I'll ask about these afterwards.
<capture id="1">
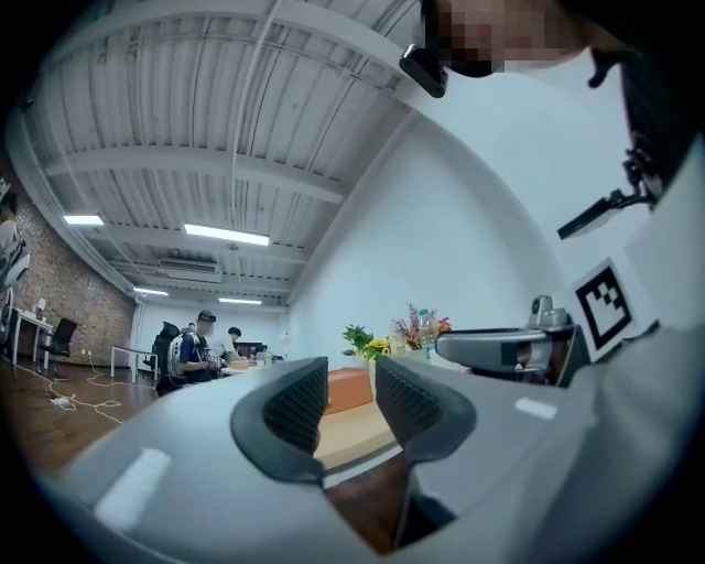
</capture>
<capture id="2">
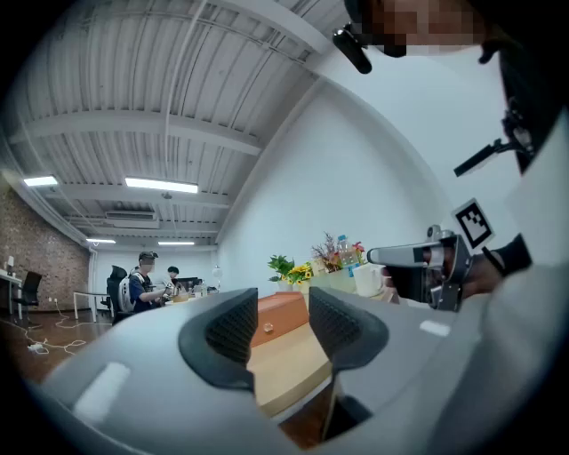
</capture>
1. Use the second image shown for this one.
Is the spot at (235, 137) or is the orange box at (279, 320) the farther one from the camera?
the spot at (235, 137)
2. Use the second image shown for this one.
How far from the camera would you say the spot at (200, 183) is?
9.1 feet
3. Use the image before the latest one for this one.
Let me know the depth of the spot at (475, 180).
2.8 feet
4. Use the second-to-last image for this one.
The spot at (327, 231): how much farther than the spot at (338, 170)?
2.0 feet
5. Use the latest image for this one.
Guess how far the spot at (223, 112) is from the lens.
5.0 feet
